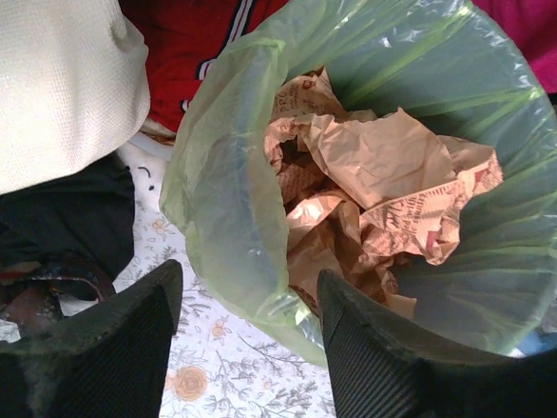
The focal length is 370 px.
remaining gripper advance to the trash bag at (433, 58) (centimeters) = 21
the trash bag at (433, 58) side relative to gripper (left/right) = right
